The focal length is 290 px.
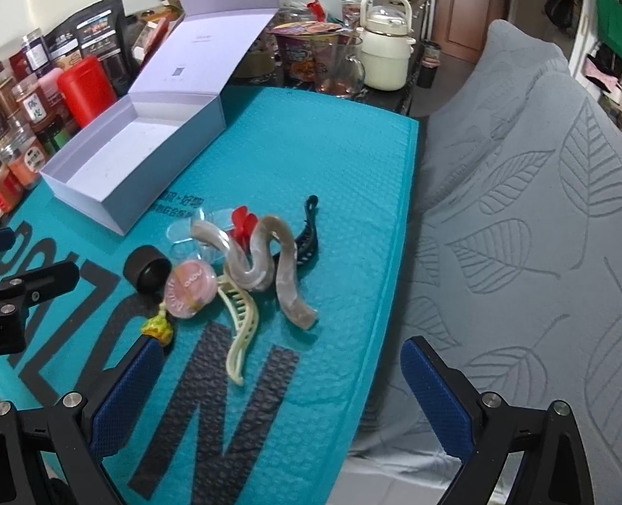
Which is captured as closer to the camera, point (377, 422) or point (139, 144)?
point (377, 422)

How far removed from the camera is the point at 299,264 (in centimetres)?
26.0

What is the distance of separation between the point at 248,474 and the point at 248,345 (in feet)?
0.35

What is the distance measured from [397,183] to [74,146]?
1.624 ft

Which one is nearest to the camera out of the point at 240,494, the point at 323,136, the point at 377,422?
the point at 240,494

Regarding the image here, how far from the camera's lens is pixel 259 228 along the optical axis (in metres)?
0.23

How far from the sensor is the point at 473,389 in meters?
0.07

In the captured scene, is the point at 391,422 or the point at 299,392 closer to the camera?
the point at 299,392

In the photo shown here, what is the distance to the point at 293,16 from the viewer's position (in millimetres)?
553

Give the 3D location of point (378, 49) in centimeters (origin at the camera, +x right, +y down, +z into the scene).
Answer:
(12.7, -34.7, 40.0)

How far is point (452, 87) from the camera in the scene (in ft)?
6.87

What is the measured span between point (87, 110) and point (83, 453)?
62.4 cm

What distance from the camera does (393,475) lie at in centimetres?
27.2

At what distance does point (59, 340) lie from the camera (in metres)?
0.21

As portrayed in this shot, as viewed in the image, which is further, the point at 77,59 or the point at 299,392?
the point at 77,59

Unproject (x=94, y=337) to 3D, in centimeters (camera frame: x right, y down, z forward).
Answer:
(-21.1, 8.5, 21.8)

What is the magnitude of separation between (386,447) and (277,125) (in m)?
0.45

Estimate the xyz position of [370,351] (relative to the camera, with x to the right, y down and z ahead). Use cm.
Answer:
(4.8, 7.8, 21.7)

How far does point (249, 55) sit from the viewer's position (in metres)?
0.49

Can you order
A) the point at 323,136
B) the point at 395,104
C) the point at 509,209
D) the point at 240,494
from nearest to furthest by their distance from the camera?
the point at 240,494
the point at 509,209
the point at 323,136
the point at 395,104

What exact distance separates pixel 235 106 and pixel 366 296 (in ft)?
1.20

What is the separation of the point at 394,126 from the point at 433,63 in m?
2.27

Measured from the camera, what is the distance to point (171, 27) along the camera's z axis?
16.67 inches
